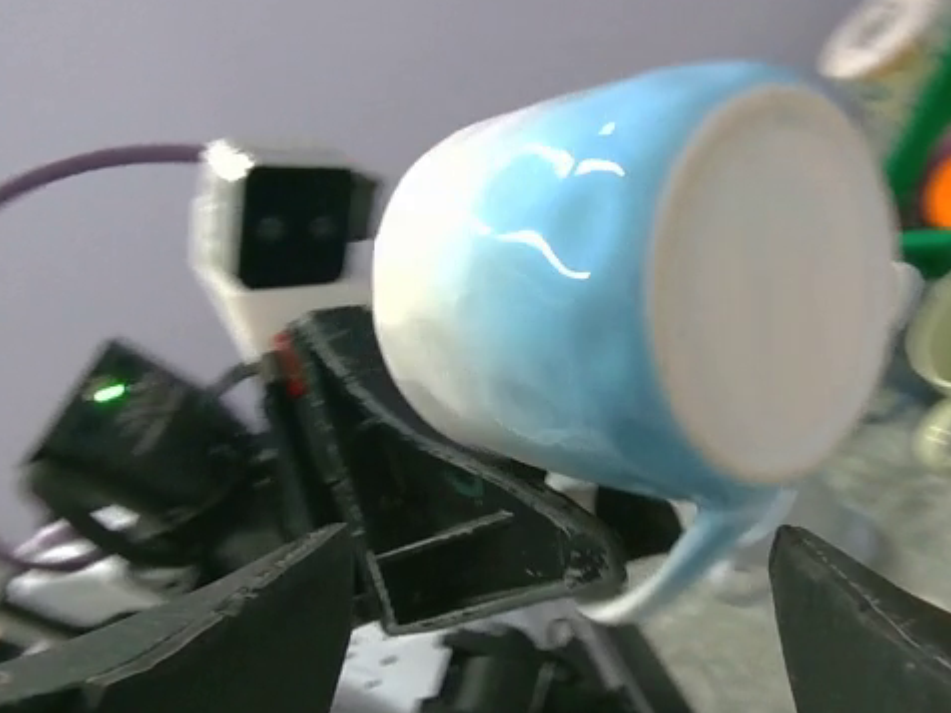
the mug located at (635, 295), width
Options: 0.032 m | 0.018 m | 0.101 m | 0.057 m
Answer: 0.101 m
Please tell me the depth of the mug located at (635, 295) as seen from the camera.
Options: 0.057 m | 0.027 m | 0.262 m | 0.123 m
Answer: 0.123 m
